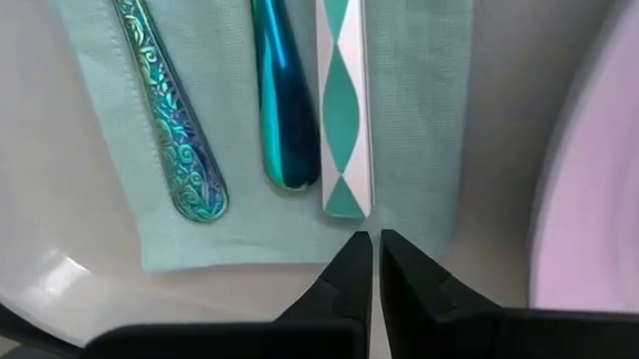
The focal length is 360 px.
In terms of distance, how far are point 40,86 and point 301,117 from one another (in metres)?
0.093

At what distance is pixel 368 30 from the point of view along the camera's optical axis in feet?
0.288

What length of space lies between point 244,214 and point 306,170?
3.1 cm

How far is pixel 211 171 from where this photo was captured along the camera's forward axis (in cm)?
11.7

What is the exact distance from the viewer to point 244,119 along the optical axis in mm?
108

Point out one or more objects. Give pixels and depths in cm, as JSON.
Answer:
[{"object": "folded teal napkin", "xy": [420, 94], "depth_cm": 9.3}, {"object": "knife", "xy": [344, 105], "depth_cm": 9.2}, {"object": "spoon", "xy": [177, 138], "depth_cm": 11.2}, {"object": "fork", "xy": [282, 105], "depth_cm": 10.0}]

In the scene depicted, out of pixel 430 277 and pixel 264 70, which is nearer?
pixel 430 277

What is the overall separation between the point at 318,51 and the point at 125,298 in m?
0.139

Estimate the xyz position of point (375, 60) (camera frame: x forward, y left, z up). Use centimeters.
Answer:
(9.1, -1.4, 3.0)

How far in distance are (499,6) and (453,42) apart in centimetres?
1.2

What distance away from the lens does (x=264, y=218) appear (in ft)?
0.405

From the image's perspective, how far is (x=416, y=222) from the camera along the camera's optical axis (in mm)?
111

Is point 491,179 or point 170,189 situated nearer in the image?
point 491,179

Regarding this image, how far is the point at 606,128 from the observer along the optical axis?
8.4cm

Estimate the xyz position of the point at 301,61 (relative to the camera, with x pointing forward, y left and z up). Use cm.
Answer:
(9.7, 0.5, 3.2)

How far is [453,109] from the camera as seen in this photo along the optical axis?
0.307 ft

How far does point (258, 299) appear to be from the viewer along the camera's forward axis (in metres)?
0.147
